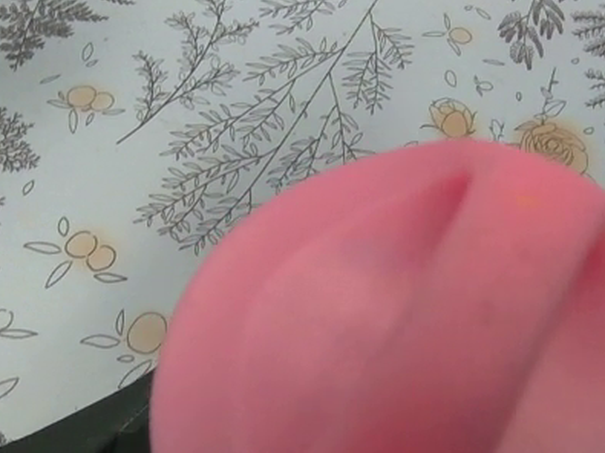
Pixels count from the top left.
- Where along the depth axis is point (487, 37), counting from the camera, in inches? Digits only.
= 10
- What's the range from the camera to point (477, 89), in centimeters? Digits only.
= 24
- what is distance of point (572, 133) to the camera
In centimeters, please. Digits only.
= 23
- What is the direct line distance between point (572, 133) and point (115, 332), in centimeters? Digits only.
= 18
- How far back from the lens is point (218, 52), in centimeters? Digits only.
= 24
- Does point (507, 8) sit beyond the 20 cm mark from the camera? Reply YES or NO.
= YES
